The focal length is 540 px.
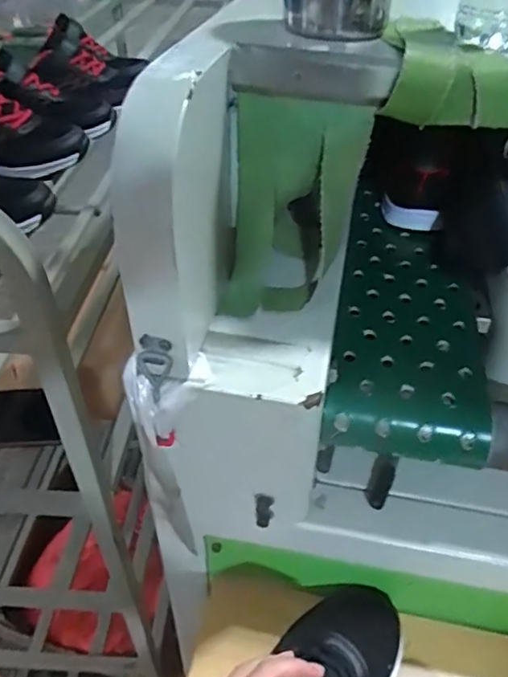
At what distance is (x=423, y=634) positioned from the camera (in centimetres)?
56.0

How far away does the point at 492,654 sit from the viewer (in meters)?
0.55

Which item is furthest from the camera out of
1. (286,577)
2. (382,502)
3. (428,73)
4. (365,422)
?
(286,577)

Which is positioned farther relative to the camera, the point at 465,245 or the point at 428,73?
the point at 465,245

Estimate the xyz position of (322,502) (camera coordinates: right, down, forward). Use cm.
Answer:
(6.6, 15.4, 52.9)

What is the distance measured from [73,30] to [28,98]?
0.15 metres

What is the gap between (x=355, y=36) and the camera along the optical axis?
0.40 m

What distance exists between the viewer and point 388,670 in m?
0.51

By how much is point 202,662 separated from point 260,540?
130 mm

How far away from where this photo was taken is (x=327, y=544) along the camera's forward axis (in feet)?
1.71

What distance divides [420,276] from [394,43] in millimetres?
261

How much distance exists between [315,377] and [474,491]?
0.24 meters

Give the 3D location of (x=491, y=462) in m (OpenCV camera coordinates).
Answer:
(0.200, 0.104, 0.460)

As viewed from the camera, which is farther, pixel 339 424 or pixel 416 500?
pixel 416 500

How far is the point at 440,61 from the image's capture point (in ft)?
1.12

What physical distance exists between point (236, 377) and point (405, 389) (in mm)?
155

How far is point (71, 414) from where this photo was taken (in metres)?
0.49

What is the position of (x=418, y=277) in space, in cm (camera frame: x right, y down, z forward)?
(18.4, -6.8, 59.5)

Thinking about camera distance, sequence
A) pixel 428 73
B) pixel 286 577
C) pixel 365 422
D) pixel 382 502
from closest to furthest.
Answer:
pixel 428 73 < pixel 365 422 < pixel 382 502 < pixel 286 577

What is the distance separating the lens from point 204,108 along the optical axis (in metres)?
0.35

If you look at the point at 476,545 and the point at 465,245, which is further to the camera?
the point at 465,245

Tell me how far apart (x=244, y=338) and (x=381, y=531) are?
0.23m

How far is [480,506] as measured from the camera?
0.54 meters
